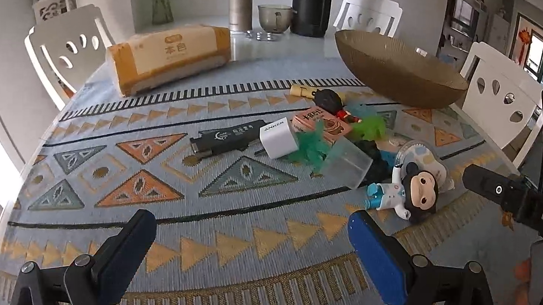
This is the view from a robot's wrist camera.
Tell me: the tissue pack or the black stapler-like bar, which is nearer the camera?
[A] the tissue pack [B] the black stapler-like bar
B

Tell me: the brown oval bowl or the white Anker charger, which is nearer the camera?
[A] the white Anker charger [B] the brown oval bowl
A

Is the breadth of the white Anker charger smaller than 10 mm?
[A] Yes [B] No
B

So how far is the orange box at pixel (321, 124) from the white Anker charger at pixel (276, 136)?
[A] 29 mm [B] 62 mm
B

